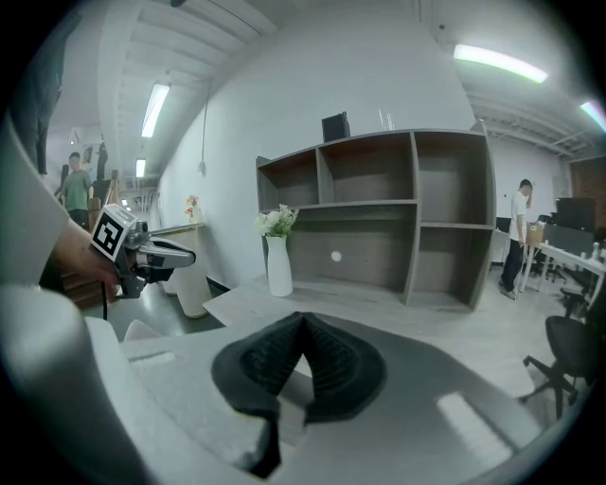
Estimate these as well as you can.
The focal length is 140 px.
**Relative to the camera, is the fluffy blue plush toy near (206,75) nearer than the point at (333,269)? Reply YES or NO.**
Not in frame

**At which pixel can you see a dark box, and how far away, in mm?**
(336,126), 430mm

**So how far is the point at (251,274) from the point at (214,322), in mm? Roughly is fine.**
509mm

